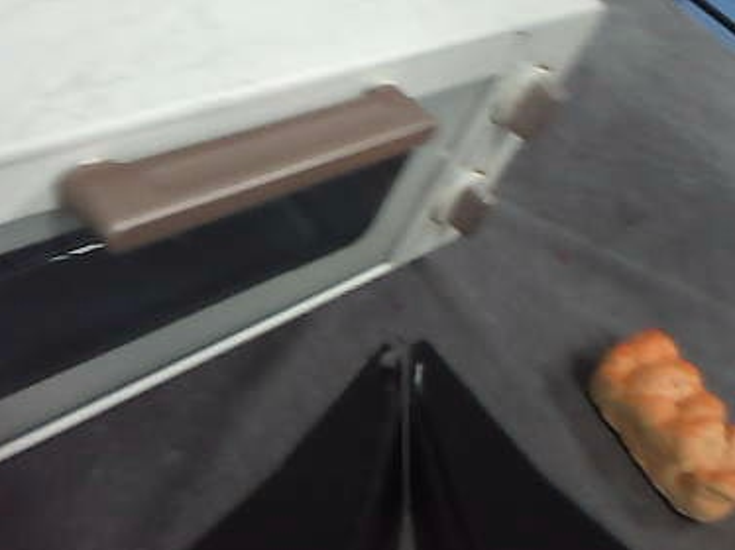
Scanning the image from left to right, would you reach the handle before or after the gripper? before
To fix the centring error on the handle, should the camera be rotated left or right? left
